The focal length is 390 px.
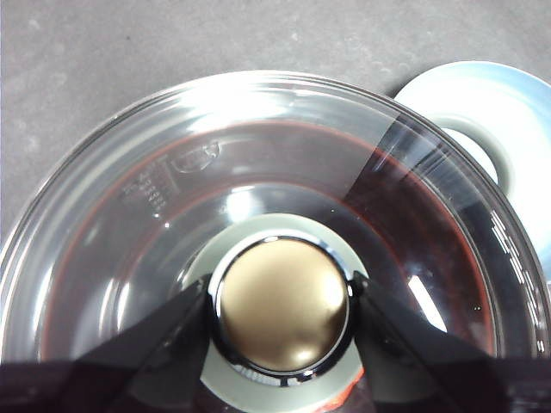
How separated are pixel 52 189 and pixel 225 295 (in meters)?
0.12

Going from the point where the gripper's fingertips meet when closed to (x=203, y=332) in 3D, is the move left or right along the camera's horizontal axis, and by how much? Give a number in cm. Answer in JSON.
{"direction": "left", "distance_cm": 2.4}

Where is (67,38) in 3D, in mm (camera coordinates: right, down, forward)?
(-203, -160, 371)

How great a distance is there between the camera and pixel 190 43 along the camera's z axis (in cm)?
37.7

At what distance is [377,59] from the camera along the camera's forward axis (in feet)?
1.26

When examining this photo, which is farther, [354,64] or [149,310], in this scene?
[354,64]

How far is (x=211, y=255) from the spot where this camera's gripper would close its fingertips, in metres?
0.03

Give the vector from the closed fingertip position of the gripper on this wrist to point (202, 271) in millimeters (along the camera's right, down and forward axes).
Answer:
(-28, -4, 6)

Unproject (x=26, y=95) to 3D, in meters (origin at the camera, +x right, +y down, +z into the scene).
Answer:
(-0.228, -0.099, 0.350)

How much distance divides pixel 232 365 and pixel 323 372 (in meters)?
0.03

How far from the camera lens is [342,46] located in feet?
1.27

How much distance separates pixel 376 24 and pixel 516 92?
149 millimetres

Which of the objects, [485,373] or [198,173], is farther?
[198,173]

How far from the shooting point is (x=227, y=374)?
0.419 ft

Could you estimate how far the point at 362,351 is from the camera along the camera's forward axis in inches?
4.79

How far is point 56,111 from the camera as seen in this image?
347 millimetres

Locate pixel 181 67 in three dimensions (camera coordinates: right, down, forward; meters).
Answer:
(-0.094, -0.131, 0.367)

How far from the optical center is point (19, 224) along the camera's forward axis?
0.18 meters

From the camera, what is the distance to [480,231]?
20.0cm

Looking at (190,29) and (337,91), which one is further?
(190,29)

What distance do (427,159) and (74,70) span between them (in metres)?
0.32

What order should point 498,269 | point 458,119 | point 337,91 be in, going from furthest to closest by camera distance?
point 458,119
point 337,91
point 498,269

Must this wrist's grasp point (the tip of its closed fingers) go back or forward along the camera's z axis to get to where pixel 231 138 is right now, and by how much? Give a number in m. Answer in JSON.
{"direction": "forward", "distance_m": 0.088}

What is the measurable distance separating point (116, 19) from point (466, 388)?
1.394 ft

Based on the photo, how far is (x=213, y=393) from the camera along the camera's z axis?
138 millimetres

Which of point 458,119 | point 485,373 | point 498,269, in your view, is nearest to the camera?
point 485,373

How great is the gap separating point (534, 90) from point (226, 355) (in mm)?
383
